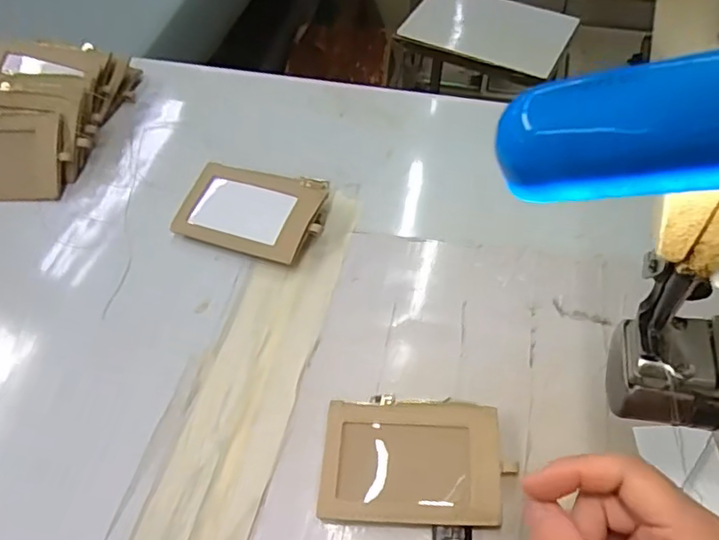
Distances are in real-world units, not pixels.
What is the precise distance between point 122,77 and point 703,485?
23.92 inches

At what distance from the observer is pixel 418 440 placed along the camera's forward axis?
1.132 ft

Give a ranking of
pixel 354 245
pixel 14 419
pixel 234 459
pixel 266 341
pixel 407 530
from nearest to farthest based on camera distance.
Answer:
1. pixel 407 530
2. pixel 234 459
3. pixel 266 341
4. pixel 354 245
5. pixel 14 419

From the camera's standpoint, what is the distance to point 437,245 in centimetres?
45.2

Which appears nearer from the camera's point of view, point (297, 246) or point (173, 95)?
point (297, 246)

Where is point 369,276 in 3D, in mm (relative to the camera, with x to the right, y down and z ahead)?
(8, 5, 439)

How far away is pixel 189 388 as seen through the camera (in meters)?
0.389

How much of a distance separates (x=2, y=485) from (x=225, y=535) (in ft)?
1.267

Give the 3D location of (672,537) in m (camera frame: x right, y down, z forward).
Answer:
(0.122, 0.105, 0.203)

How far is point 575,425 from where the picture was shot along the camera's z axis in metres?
0.357

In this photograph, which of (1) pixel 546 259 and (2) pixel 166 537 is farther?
(1) pixel 546 259

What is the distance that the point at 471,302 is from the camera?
415 mm

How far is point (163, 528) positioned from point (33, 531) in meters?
0.385

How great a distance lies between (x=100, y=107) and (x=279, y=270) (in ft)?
0.853

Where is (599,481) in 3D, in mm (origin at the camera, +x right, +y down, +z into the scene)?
(102, 90, 225)

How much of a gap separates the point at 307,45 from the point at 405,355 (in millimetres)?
1036

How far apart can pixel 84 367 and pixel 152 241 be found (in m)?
0.165

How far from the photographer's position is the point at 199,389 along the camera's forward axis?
388 millimetres

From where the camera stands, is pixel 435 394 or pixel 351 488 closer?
pixel 351 488

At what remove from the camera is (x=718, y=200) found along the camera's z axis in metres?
0.137

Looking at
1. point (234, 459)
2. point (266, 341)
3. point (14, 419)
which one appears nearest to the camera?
point (234, 459)

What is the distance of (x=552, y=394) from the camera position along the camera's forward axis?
370mm

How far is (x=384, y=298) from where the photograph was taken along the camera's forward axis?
0.424 metres
